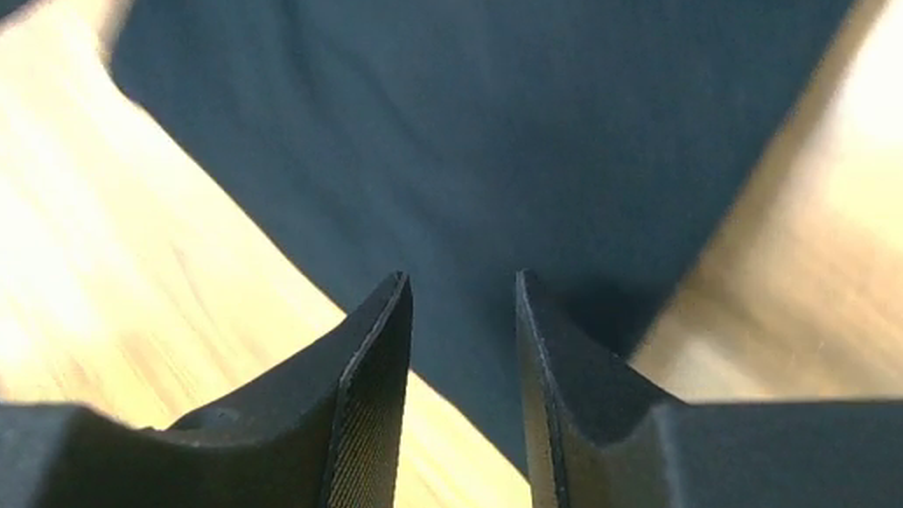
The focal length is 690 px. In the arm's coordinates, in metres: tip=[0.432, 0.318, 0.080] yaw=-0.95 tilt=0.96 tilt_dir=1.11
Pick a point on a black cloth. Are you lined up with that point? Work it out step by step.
Black cloth: pixel (476, 25)
Spot straight below the gripper: (559, 258)
Offset right in the picture ~ -0.024 m
Offset up in the picture ~ 0.064 m
Picture right, in the arm's axes = (cos(yaw), sin(yaw)) = (cos(-0.95), sin(-0.95)) = (0.582, -0.813)
Picture up, in the arm's axes = (-sin(yaw), cos(yaw)) = (0.813, 0.582)
Move = offset right * picture right + offset up * picture up = -0.024 * (0.582, -0.813) + 0.064 * (0.813, 0.582) = (0.038, 0.057) m
Goal = tip + move = (0.432, 0.318) + (0.038, 0.057) = (0.470, 0.375) m
Length of the move = sqrt(0.038**2 + 0.057**2) = 0.069 m
Lined up (within 0.02 m)? 0.069 >= 0.02, so no
